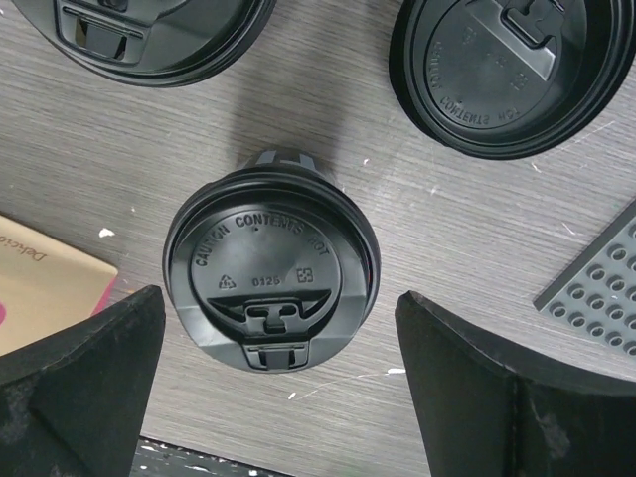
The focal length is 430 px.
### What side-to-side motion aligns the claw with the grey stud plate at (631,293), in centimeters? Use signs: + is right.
+21.7

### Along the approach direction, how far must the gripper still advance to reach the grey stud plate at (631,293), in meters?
0.063

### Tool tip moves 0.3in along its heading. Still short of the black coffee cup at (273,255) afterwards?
Yep

